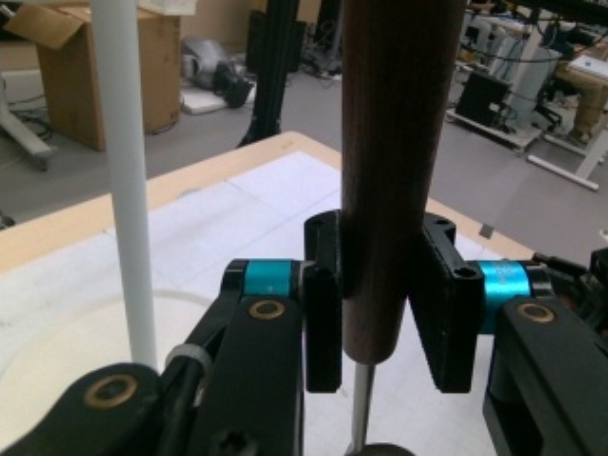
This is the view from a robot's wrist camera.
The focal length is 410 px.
From where this photo was taken, how far away is the pole @ (x=128, y=181)?
0.24 m.

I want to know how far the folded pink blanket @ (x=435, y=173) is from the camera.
Not visible.

